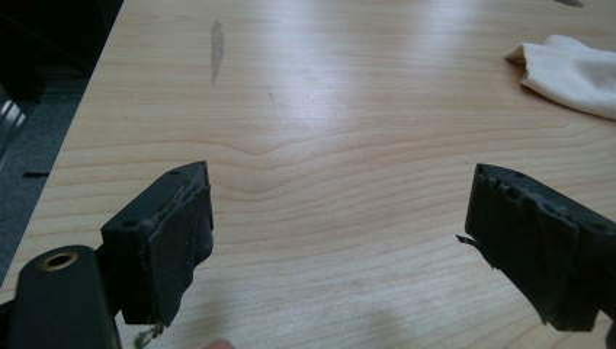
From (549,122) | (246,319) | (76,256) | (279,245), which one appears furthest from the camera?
(549,122)

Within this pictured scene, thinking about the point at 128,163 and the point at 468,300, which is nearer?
the point at 468,300

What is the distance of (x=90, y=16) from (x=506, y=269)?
1328 mm

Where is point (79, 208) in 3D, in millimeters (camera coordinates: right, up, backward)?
(-95, -14, -129)

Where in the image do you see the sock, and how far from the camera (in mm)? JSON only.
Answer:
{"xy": [574, 66], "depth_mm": 247}

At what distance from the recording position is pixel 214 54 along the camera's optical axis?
22.1 centimetres

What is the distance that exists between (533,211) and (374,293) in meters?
0.067

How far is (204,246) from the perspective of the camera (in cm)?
9.0

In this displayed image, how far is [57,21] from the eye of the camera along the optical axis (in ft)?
3.394

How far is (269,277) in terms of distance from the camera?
120 mm

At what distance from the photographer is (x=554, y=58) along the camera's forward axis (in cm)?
25.0

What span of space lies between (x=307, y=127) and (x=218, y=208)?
72mm

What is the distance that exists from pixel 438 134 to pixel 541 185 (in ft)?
0.395

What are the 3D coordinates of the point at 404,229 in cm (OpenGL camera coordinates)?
(4.4, -2.5, -14.3)

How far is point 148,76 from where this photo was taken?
0.195 m

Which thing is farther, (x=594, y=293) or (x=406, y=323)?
(x=406, y=323)

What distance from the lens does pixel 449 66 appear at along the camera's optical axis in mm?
257

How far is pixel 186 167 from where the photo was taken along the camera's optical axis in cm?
8.9
